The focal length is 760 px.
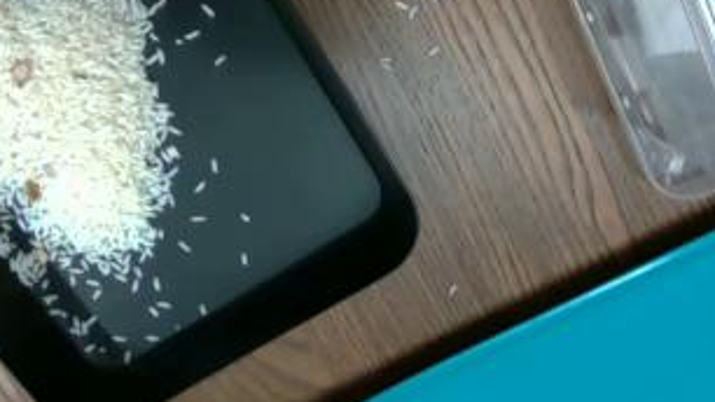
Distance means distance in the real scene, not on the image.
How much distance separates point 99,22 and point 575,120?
21.4 cm

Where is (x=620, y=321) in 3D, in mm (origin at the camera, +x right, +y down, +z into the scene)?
(129, 59, 382)

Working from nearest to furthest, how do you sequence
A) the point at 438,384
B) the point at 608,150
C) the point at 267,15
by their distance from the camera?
the point at 267,15
the point at 608,150
the point at 438,384

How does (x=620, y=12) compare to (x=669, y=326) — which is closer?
(x=620, y=12)

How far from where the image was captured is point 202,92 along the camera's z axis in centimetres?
32.7

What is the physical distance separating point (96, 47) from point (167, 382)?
160 mm

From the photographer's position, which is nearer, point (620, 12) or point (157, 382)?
point (620, 12)

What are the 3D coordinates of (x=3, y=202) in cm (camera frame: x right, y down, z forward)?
(-15.9, 0.1, 33.1)

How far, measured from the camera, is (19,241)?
1.110 feet

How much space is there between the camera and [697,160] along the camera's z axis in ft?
1.172

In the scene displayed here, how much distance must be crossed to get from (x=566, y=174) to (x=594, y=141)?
1.9 centimetres

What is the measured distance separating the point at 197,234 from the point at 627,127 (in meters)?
0.202

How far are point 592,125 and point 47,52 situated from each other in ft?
0.794

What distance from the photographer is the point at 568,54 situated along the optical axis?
340mm

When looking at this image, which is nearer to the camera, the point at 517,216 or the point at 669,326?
the point at 517,216

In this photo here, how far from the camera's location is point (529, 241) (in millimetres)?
367

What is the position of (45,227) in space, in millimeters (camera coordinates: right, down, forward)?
(-142, 12, 338)

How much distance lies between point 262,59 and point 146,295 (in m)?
0.125

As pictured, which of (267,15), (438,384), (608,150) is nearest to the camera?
(267,15)

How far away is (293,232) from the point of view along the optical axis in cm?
35.2

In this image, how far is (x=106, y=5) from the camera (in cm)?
31.1

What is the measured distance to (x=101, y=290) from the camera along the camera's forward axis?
35.1 cm

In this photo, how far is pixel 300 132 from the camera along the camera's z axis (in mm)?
337
